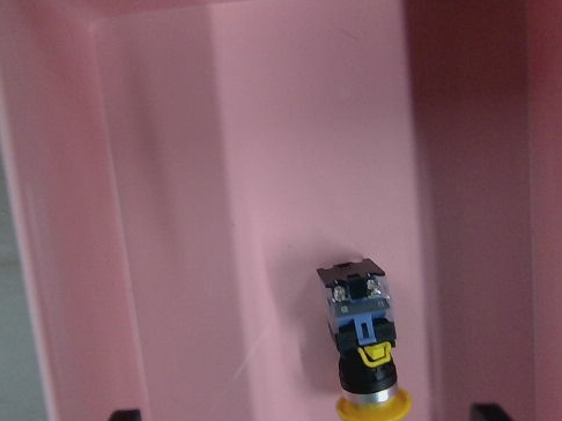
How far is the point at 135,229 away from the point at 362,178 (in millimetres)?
121

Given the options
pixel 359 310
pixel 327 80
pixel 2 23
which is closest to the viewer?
pixel 2 23

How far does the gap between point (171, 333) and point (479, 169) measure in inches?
7.25

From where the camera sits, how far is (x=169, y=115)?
0.888ft

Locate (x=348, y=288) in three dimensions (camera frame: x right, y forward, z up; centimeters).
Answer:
(3.2, 25.3, -3.7)

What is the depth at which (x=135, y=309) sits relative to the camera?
28.1cm

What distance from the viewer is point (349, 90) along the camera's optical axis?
277 mm

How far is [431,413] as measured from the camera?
11.85 inches

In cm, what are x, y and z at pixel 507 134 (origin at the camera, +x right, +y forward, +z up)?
(11.7, 28.5, 3.9)

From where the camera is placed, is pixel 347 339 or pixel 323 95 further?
pixel 323 95

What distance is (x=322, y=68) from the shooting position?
275 mm

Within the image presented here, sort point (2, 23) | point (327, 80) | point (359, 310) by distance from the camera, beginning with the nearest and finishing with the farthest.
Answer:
point (2, 23)
point (359, 310)
point (327, 80)

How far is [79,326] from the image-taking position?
0.219 meters

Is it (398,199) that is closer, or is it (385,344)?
(385,344)

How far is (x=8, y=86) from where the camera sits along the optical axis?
0.181 meters

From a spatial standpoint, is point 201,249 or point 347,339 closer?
point 347,339

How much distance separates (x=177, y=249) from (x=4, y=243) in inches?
3.63

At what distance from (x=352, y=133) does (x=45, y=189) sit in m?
0.151

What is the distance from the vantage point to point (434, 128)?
28.2 cm

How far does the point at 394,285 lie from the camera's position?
11.45 inches

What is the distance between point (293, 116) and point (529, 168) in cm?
12.7

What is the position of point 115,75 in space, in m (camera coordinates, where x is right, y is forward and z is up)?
(-0.082, 0.266, 0.067)

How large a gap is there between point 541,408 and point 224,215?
0.677 feet
